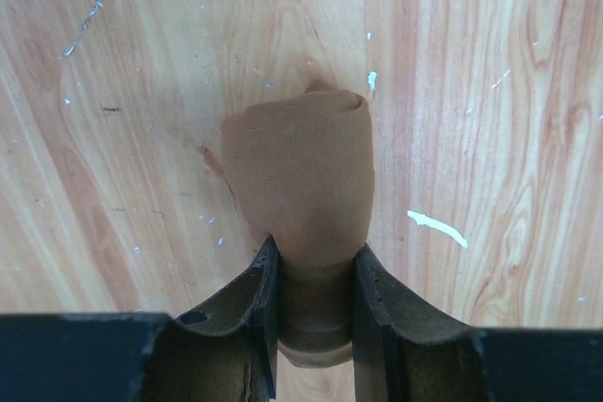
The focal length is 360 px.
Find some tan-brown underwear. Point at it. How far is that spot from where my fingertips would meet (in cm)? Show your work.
Where the fingertips would meet: pixel (319, 247), depth ≈ 14.9 cm
Tan-brown underwear: pixel (297, 144), depth ≈ 11.4 cm
Forward = object depth − fingertip depth = 11.4 − 14.9 = -3.5 cm
Right of the fingertips ≈ -0.7 cm
Down from the fingertips ≈ -3.6 cm
Distance = √(forward² + right² + down²) = √((-3.5)² + (-0.7)² + (-3.6)²) = 5.1 cm
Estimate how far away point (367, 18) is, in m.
0.13
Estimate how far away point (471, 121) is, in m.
0.14
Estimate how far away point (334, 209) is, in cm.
11.8
